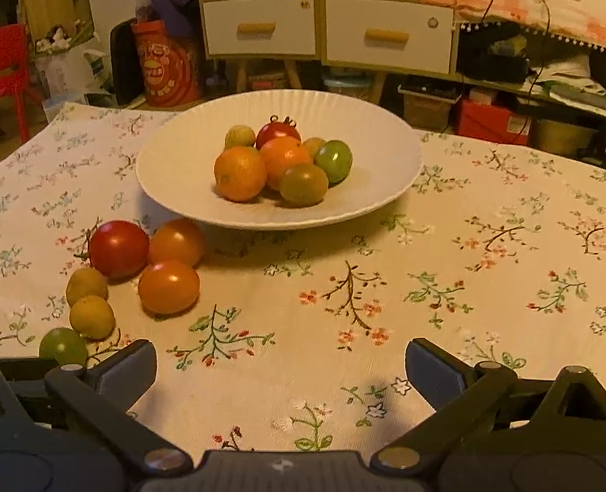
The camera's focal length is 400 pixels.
the surface at column 551, row 363 depth (from camera): 0.171 m.
true distance the surface at column 551, row 363 to the surface at column 185, row 66: 1.425 m.
the surface at column 533, row 159 depth (from camera): 0.325 m.
the surface at column 9, row 394 vs the surface at column 185, row 66 nearer: The surface at column 9, row 394.
